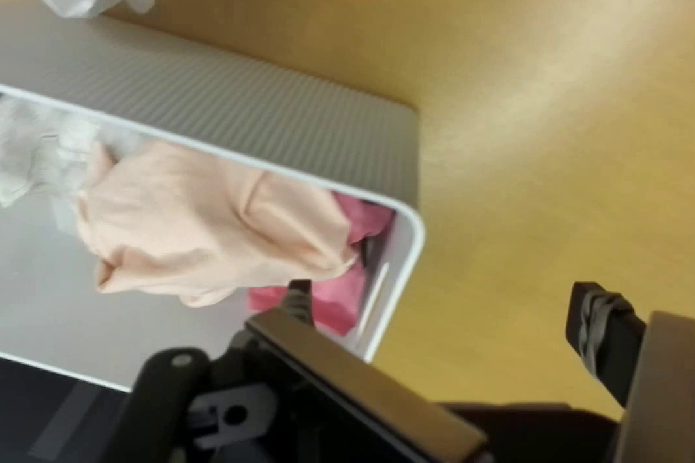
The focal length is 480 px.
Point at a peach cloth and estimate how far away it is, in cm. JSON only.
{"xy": [202, 226], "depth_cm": 34.6}
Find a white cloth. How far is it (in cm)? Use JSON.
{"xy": [25, 142], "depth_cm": 43.0}
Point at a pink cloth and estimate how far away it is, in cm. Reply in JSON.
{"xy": [336, 292], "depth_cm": 42.9}
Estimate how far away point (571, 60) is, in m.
0.364
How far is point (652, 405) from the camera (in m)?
0.087
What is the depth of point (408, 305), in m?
0.552
